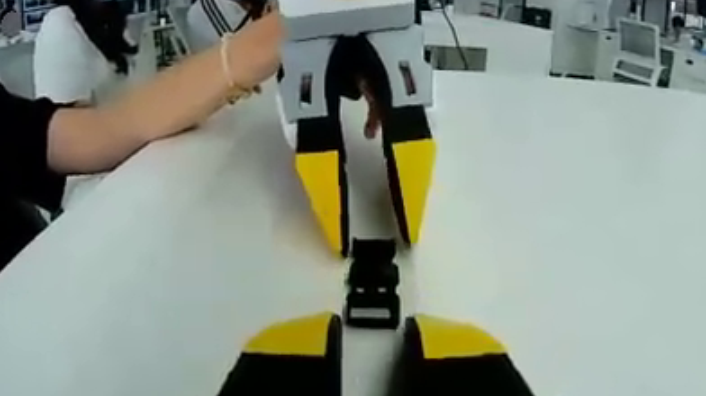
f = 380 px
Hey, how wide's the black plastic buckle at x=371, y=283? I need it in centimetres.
2.1cm or so.
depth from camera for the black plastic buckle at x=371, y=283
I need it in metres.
0.155m or so.
